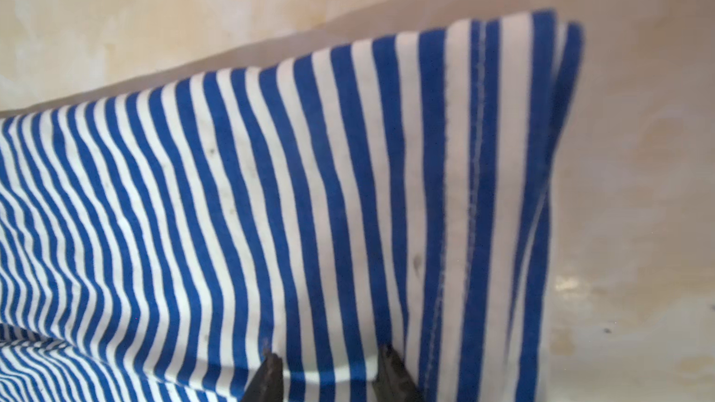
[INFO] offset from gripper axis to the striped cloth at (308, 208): 0.3 inches left and 1.8 inches up
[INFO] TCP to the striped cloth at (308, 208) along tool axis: 0.7 inches
